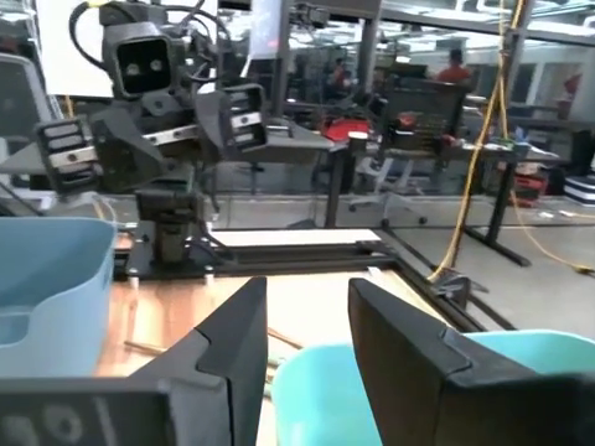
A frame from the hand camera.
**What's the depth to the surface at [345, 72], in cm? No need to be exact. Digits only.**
349

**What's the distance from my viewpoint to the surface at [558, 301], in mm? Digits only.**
2461

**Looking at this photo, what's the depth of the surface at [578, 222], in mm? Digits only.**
3916

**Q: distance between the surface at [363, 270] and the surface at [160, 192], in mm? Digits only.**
352

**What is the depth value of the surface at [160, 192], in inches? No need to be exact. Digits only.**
21

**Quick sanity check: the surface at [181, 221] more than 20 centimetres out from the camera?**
Yes.

